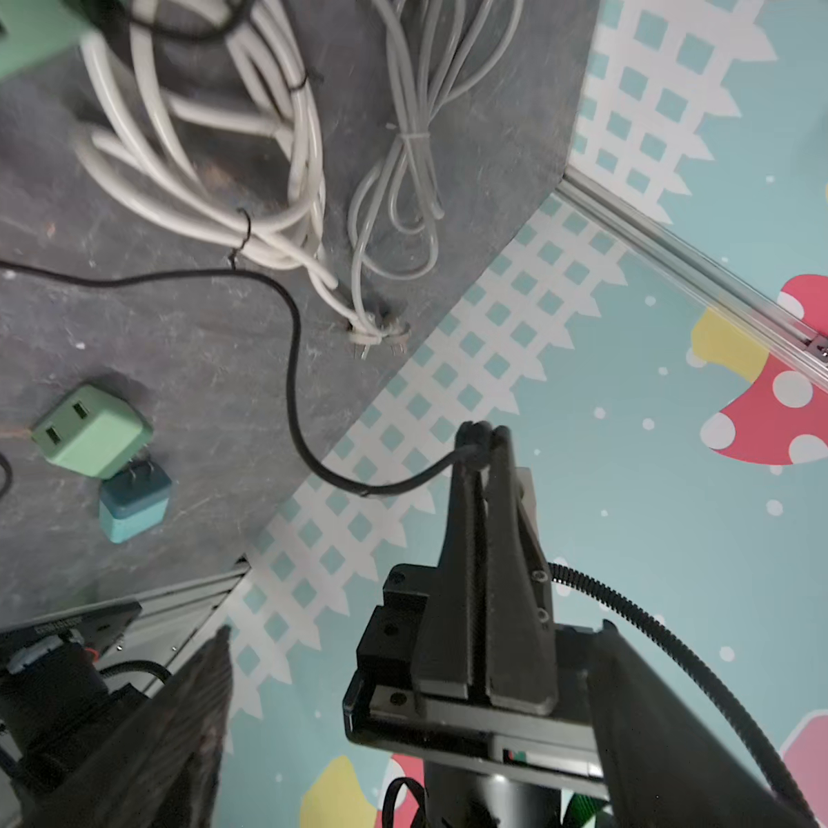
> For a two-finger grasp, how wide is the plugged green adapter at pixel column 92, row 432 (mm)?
51
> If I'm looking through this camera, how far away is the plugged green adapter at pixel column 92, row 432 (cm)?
25.7
